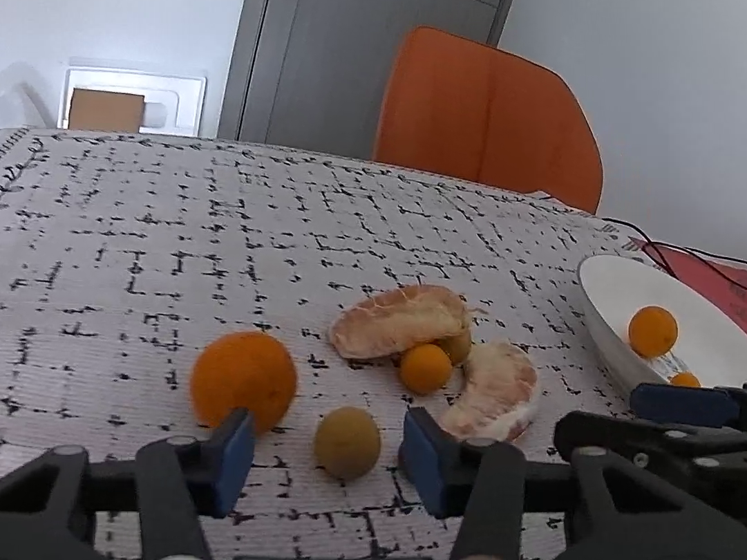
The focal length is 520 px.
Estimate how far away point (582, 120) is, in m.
0.827
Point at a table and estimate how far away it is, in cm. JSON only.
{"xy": [75, 265], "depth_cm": 25.4}
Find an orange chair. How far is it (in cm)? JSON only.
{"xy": [488, 119], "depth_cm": 81.3}
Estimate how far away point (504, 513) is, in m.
0.073
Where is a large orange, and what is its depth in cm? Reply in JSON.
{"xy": [244, 379], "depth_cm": 18.1}
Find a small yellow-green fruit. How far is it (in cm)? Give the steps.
Position in the image: (347, 442)
Edge pixels: (347, 406), (347, 482)
Size in the image = 482 - 406 = 76 px
Actual size: about 2.9 cm
Depth = focal length * actual size / size in the image = 520 * 2.9 / 76 = 19.8 cm
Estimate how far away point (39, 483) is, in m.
0.079
